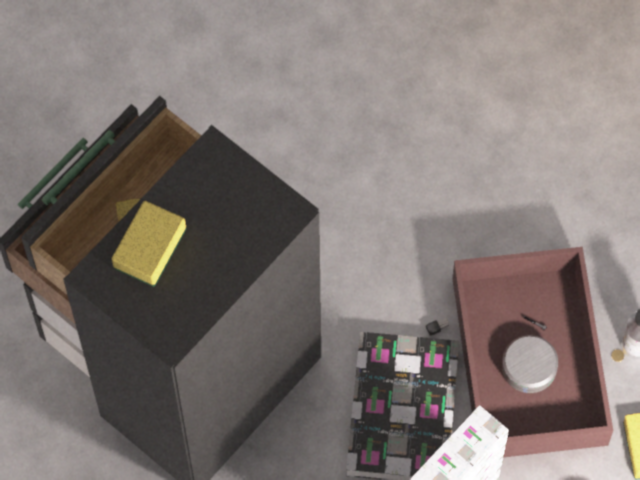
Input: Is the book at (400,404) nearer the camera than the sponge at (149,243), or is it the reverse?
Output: the sponge
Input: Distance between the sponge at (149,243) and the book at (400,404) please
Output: 2.2 feet
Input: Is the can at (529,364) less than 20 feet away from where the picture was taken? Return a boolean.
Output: true
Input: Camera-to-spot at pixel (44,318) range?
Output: 12.1 feet
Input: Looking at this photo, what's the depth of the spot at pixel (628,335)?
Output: 12.6 feet
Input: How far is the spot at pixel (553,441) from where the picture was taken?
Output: 12.5 feet
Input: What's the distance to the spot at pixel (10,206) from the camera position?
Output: 13.2 feet
